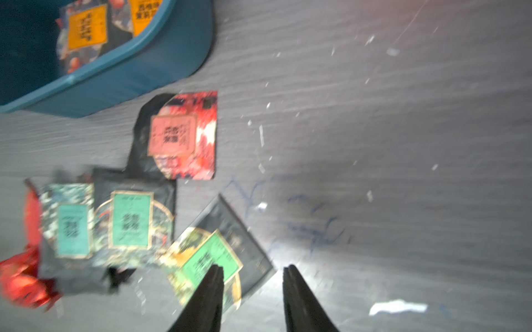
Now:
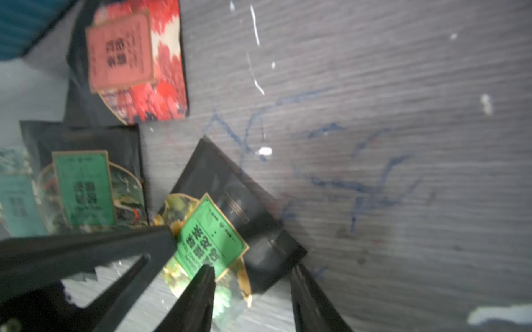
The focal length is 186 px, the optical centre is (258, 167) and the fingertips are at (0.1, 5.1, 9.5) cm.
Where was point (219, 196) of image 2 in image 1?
[225, 232]
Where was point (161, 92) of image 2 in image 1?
[198, 162]
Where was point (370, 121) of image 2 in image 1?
[319, 197]
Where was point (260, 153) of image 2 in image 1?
[259, 206]
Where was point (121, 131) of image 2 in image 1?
[164, 181]
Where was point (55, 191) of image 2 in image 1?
[108, 219]
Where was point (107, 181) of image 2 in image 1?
[148, 215]
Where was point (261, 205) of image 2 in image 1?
[254, 240]
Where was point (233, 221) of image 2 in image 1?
[234, 250]
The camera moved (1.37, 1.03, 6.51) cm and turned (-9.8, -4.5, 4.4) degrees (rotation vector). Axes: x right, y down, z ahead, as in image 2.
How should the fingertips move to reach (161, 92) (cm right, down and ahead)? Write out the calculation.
In image 1: (198, 162)
Lens distortion: small
With the camera's turn undone = (198, 162) rotated by (9.8, 4.5, -4.4) degrees = (211, 134)
Shift in x = 211 - 161 = 50 px
Pixels from centre = 211 - 258 = -47 px
Depth = (focal length * move right - pixels from centre * move ahead) / shift = (186 * 1.37 - (-47) * 6.51) / 50 = (254.82 - (-305.97)) / 50 = 560.79 / 50 = 11.2 cm
Right of the camera ~ -5.8 cm
Down from the camera ~ -4.2 cm
Offset = (right, down, depth) - fingertips = (-5.8, -4.2, 11.2) - (0.1, 5.1, 9.5) = (-5.9, -9.3, 1.7) cm
Between the fingers? no
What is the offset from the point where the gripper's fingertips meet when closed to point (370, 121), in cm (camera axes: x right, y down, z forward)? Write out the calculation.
In image 1: (319, 197)
Lens distortion: small, but non-square pixels can throw off triangulation
Depth by eye ~ 7.6 cm
Right of the camera ~ 4.6 cm
Down from the camera ~ -1.7 cm
Offset = (right, down, depth) - fingertips = (4.6, -1.7, 7.6) - (0.1, 5.1, 9.5) = (4.5, -6.8, -1.9) cm
Between the fingers? no
